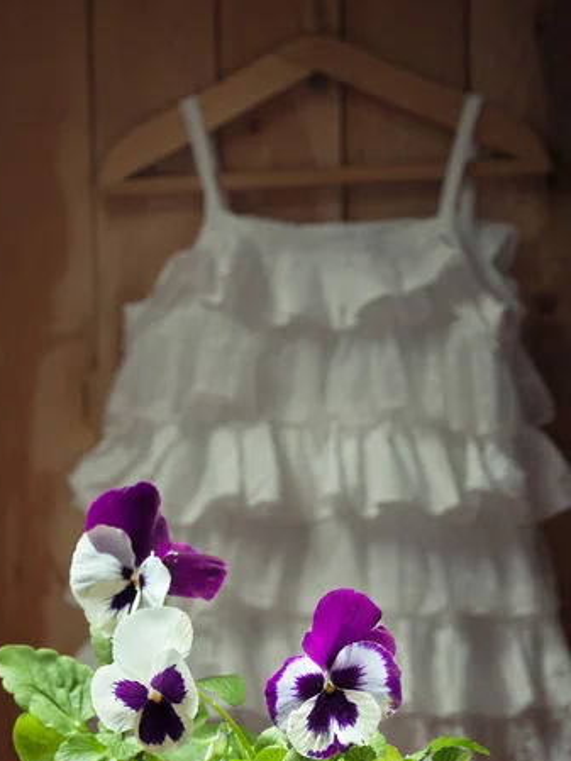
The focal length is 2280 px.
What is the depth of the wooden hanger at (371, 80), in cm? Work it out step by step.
Edges: (99, 173), (547, 150)
Physical span ≈ 38.1 cm
Apparent span = sqrt((547 - 99)^2 + (173 - 150)^2) = 449 px
Depth = focal length * physical span / apparent span = 2280 * 38.1 / 449 = 193.5 cm
